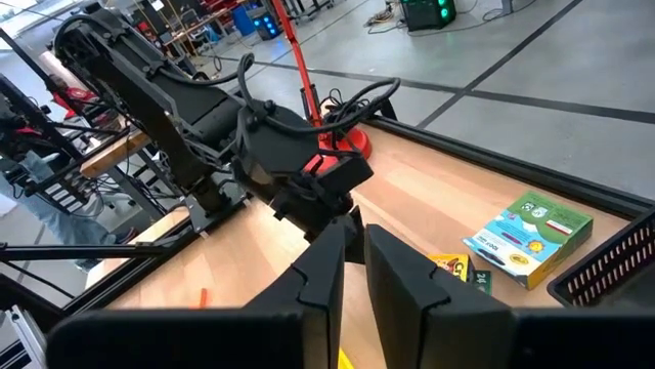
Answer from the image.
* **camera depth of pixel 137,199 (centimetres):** 185
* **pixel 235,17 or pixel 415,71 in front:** pixel 415,71
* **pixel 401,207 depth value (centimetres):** 50
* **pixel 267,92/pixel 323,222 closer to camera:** pixel 323,222
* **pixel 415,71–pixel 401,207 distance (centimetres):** 261
